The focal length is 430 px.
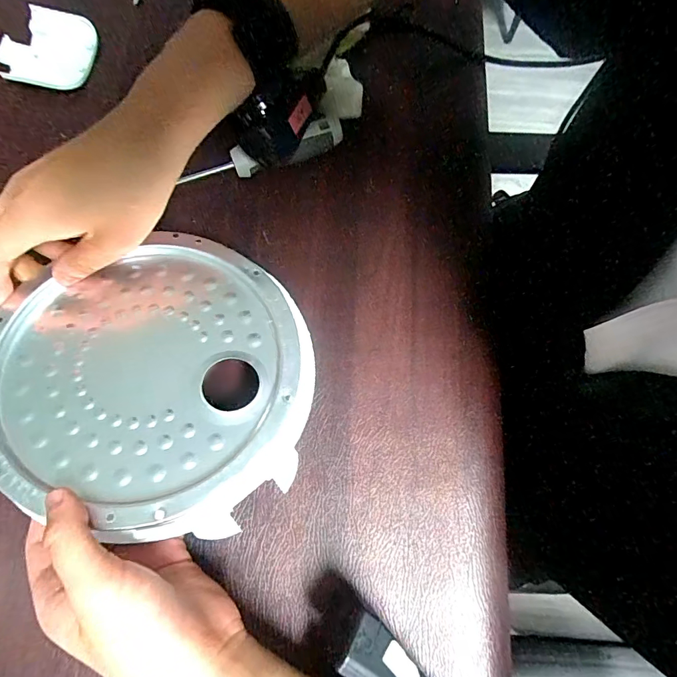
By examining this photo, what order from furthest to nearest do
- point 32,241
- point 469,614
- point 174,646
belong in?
point 469,614 → point 32,241 → point 174,646

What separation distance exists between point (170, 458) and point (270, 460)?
57mm

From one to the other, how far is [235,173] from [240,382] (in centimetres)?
18.1

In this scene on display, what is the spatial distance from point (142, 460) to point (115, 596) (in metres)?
0.069

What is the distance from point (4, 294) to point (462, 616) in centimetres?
34.2

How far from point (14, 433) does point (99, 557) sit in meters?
0.092

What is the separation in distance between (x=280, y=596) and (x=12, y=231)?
0.855 ft

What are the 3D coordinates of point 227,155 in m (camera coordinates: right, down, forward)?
(-0.088, -0.144, 0.341)

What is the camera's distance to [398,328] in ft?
1.038

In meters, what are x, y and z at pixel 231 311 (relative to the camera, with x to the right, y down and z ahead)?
(-0.070, -0.017, 0.280)

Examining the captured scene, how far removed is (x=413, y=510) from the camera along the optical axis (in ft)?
0.915

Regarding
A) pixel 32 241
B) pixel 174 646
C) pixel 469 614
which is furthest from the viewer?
pixel 469 614

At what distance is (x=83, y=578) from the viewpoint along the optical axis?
0.584ft

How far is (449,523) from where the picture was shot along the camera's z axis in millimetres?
276

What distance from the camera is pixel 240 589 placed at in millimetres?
261

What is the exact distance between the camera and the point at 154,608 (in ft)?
0.603

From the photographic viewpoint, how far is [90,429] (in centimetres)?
23.5

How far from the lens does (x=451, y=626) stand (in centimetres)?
26.0

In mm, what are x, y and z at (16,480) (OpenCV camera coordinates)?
(-165, 73, 214)

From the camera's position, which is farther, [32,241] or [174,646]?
[32,241]

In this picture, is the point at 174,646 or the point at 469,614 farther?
the point at 469,614

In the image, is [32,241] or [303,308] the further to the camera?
[303,308]

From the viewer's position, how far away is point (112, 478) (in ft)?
0.738
